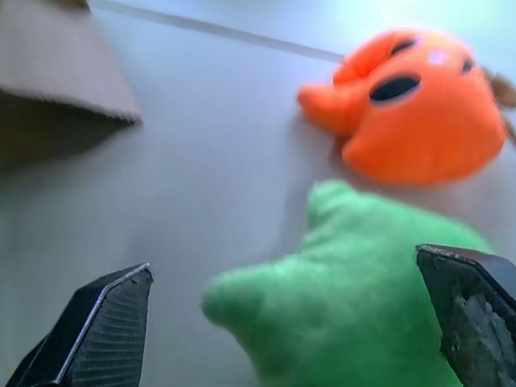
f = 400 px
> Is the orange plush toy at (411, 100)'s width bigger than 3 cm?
yes
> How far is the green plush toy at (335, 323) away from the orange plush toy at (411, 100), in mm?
114
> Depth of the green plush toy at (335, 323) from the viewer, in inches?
3.9
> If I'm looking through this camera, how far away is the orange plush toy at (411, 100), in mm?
167
